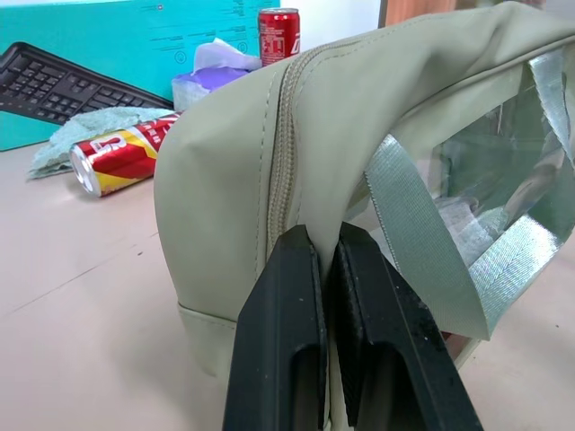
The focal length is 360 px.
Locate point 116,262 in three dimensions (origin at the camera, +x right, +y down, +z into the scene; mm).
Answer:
(-132, 37, 272)

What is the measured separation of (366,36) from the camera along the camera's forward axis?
0.107 metres

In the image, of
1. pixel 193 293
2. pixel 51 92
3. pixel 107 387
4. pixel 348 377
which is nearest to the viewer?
pixel 348 377

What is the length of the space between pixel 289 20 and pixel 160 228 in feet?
1.351

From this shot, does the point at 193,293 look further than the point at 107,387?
No

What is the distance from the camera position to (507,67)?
5.47 inches

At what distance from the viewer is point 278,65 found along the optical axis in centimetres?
10.8

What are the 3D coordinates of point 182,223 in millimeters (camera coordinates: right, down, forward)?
(-37, 3, 124)

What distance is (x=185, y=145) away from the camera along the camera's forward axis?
0.113 m

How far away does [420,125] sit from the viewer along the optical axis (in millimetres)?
118

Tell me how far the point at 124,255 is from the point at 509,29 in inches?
11.03

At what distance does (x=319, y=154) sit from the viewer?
0.089 meters

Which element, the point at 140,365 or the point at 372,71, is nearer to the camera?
the point at 372,71

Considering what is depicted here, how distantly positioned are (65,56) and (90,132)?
0.113 metres

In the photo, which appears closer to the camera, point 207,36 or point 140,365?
point 140,365

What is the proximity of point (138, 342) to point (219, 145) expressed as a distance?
0.522ft

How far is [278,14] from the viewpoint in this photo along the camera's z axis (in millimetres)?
445

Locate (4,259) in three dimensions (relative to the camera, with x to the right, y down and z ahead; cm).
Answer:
(-22.4, 3.5, 27.6)

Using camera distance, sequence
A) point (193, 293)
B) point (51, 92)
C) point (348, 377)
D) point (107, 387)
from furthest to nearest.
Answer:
point (51, 92), point (107, 387), point (193, 293), point (348, 377)

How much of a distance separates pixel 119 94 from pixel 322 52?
0.476m

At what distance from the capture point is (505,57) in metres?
0.137

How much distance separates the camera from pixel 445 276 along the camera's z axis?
11.2 centimetres
